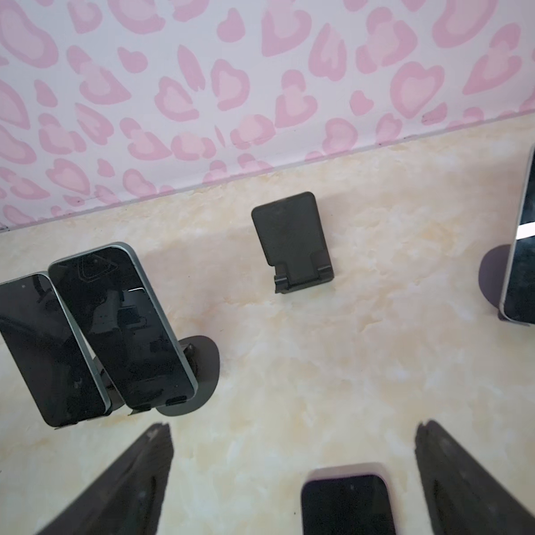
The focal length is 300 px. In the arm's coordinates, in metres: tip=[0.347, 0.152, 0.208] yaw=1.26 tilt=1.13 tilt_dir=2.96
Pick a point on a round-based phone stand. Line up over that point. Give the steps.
Round-based phone stand: pixel (199, 348)
Where the gripper would land: (352, 481)
Error right in the picture: about -0.161 m
Error up in the picture: about 0.128 m
Picture right, in the arm's axes = (cos(yaw), sin(yaw)) = (cos(1.26), sin(1.26)) = (0.306, 0.952)
Picture up, in the arm's axes = (-sin(yaw), cos(yaw)) = (-0.952, 0.306)
Move = error right * picture right + error up * picture up = -0.161 * (0.306, 0.952) + 0.128 * (-0.952, 0.306) = (-0.171, -0.114) m
Goal = tip + move = (0.347, 0.152) + (-0.171, -0.114) = (0.176, 0.038) m
Length of the move = sqrt((-0.171)^2 + (-0.114)^2) = 0.206 m
Lined up already (within 0.02 m)? 0.206 >= 0.02, so no
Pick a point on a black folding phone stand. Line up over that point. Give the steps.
Black folding phone stand: pixel (289, 227)
Where the gripper would land: (352, 481)
Error right in the picture: about -0.031 m
Error up in the picture: about 0.207 m
Picture right, in the arm's axes = (cos(yaw), sin(yaw)) = (cos(1.26), sin(1.26)) = (0.306, 0.952)
Picture up, in the arm's axes = (-sin(yaw), cos(yaw)) = (-0.952, 0.306)
Move = error right * picture right + error up * picture up = -0.031 * (0.306, 0.952) + 0.207 * (-0.952, 0.306) = (-0.207, 0.034) m
Goal = tip + move = (0.347, 0.152) + (-0.207, 0.034) = (0.140, 0.186) m
Length of the move = sqrt((-0.207)^2 + 0.034^2) = 0.210 m
Lined up already (within 0.02 m)? 0.210 >= 0.02, so no
